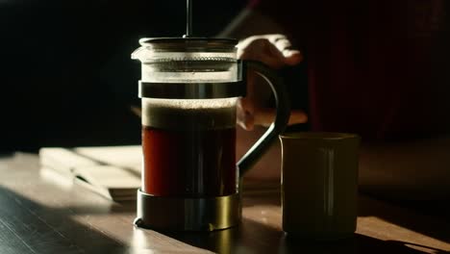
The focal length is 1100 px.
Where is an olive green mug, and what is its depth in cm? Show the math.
Location: (319, 184)
Endpoints: (318, 133), (319, 240)
Size in the image = √((319 − 318)² + (240 − 133)²) = 107 px
True size ≈ 10.0 cm
Distance from the camera = focal length × true size ÷ size in the image = 1100 × 10.0 ÷ 107 = 102.8 cm
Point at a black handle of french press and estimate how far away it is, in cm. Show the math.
Location: (279, 115)
Endpoints: (242, 175), (273, 69)
Size in the image = √((273 − 242)² + (175 − 69)²) = 110 px
True size ≈ 11.0 cm
Distance from the camera = focal length × true size ÷ size in the image = 1100 × 11.0 ÷ 110 = 110.0 cm
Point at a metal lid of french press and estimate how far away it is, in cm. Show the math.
Location: (188, 44)
Endpoints: (139, 43), (236, 44)
Size in the image = √((236 − 139)² + (44 − 43)²) = 97 px
True size ≈ 9.2 cm
Distance from the camera = focal length × true size ÷ size in the image = 1100 × 9.2 ÷ 97 = 104.3 cm
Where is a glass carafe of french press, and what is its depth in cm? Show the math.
Location: (195, 132)
Endpoints: (189, 228), (201, 38)
Size in the image = √((201 − 189)² + (228 − 38)²) = 190 px
True size ≈ 18.5 cm
Distance from the camera = focal length × true size ÷ size in the image = 1100 × 18.5 ÷ 190 = 107.1 cm
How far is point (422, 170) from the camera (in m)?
1.478
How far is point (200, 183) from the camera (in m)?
1.058
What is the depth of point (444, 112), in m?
1.596
